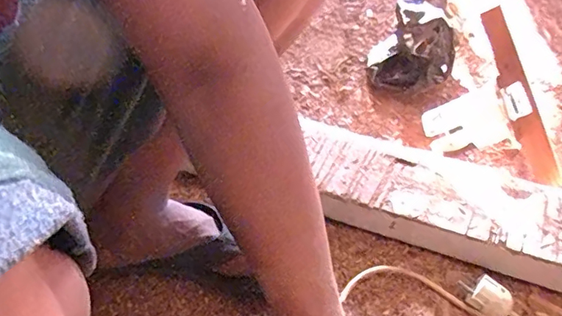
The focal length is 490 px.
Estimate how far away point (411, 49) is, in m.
0.745
